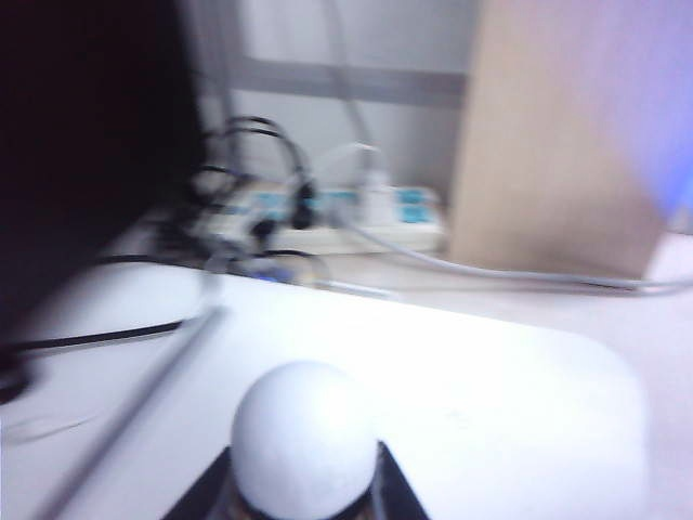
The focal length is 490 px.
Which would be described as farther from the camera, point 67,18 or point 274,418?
point 67,18

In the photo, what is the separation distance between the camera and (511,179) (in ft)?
1.54

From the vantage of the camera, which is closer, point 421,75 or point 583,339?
point 583,339

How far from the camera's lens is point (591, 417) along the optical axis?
324 mm

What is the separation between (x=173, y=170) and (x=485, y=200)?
291mm

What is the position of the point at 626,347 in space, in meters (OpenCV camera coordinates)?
(0.245, 0.078, 0.447)

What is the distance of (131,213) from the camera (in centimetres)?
34.6

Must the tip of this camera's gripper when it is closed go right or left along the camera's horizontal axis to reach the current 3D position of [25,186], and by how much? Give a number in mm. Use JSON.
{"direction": "left", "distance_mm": 165}

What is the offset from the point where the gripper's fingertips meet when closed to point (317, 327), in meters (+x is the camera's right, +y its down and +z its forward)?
(-0.021, 0.015, 0.293)

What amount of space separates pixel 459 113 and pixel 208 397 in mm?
417

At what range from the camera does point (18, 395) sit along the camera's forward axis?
1.107ft

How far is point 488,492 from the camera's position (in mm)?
285

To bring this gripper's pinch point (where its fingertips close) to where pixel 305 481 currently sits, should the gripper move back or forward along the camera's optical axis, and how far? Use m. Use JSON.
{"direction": "back", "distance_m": 0.018}

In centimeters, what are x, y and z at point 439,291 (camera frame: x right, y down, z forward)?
(8.6, 3.2, 50.9)

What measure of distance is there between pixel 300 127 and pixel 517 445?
0.47 metres

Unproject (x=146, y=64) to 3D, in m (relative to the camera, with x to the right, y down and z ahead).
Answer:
(-0.139, -0.131, 0.328)

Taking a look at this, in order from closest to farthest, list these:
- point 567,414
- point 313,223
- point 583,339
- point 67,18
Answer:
point 67,18, point 567,414, point 583,339, point 313,223

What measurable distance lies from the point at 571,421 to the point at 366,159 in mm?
403

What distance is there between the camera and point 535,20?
0.39 metres

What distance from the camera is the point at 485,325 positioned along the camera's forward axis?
39.0 centimetres

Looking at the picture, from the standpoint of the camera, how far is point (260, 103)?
2.056 ft

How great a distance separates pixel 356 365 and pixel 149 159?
0.688 ft

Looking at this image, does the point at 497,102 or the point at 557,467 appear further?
the point at 497,102

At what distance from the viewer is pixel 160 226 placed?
1.697ft

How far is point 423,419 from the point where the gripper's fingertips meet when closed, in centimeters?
24.2

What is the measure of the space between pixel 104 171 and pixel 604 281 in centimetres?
45.8

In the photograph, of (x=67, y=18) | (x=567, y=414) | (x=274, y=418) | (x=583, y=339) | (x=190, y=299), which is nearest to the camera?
(x=274, y=418)
